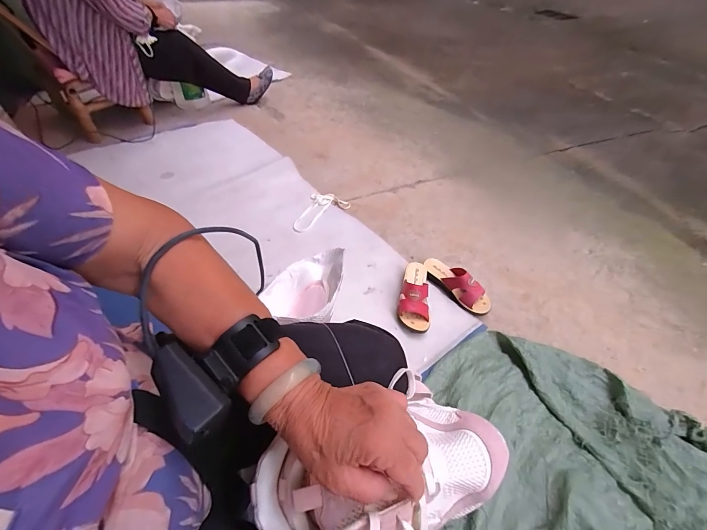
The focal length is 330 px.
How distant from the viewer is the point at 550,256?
44.26 inches

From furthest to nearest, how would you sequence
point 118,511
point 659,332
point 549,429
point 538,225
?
point 538,225 > point 659,332 > point 549,429 > point 118,511

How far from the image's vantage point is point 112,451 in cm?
20.8

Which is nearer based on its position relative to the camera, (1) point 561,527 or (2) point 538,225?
(1) point 561,527

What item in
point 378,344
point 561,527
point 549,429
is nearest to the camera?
point 378,344

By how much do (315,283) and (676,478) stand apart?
32.29 inches

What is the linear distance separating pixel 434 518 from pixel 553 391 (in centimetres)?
65.5

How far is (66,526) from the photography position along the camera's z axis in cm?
17.5

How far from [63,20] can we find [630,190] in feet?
7.828

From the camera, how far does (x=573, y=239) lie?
1.198m

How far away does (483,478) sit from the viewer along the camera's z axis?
0.281 metres

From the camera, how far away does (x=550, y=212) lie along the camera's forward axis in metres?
1.339

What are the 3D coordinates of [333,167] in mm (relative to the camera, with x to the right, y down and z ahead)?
(-84, -415, 1388)

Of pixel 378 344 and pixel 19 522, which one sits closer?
pixel 19 522

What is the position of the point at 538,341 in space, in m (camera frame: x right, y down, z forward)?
(0.496, 0.205, 0.880)

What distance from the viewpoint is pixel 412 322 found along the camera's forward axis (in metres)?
0.877

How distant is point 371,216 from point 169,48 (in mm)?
1157

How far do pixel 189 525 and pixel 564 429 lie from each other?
2.520 feet

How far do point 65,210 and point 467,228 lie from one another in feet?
3.943

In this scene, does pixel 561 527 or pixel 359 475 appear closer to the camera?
pixel 359 475

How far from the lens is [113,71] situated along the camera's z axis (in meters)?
1.312

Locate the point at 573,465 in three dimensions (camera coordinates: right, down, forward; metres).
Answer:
(0.454, 0.415, 0.677)

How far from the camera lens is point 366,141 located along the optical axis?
5.271 ft
